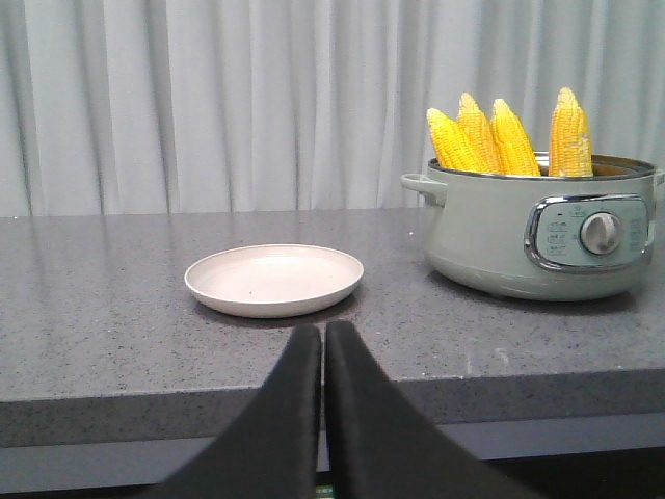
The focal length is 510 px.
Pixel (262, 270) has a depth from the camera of 61.2 cm.
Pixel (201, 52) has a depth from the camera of 91.5 cm.
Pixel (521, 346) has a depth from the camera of 44.2 cm.
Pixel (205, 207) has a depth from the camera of 98.8 cm.
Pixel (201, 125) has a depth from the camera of 94.7 cm.
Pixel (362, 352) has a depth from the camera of 10.0 cm.
